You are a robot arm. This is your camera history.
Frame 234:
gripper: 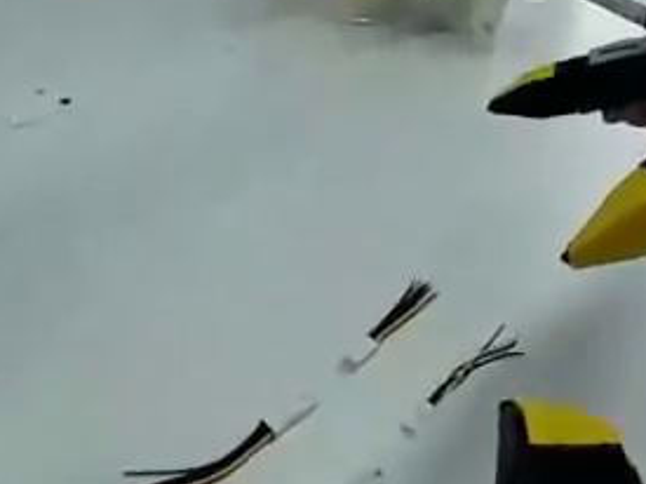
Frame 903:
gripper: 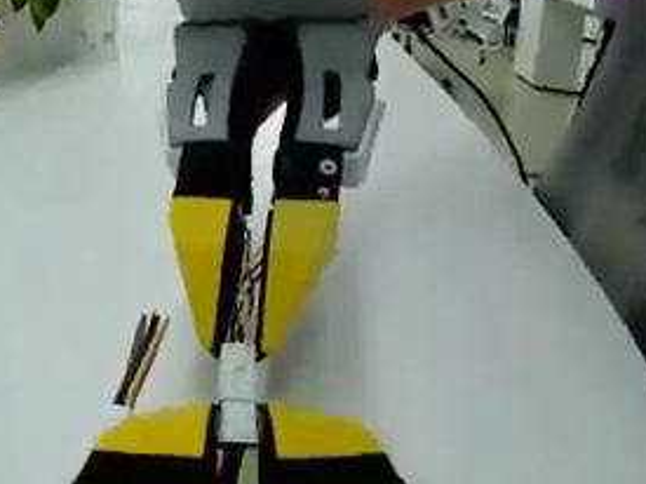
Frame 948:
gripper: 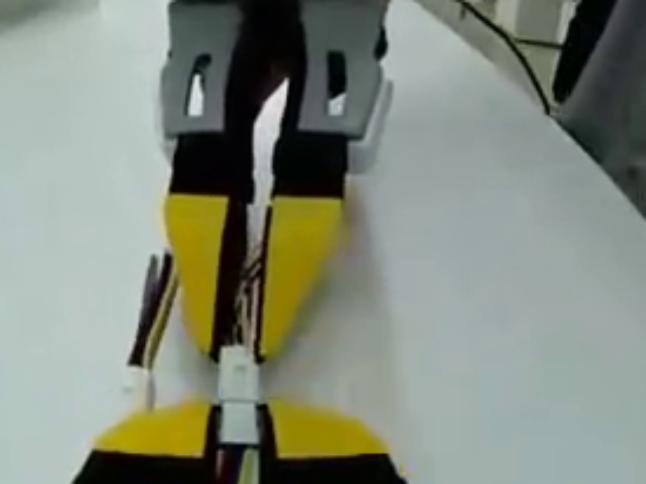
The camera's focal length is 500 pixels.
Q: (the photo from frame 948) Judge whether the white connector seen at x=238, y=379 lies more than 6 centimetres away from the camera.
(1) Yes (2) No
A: (1)
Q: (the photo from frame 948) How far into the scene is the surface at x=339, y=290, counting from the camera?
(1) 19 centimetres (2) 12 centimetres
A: (1)
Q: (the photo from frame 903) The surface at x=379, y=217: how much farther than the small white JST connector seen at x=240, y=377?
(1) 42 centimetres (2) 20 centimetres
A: (2)
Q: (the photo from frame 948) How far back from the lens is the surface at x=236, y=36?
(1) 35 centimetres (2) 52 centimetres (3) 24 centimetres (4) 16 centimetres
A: (4)
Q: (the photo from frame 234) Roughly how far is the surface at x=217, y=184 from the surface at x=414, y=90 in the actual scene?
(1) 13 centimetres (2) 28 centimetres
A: (2)
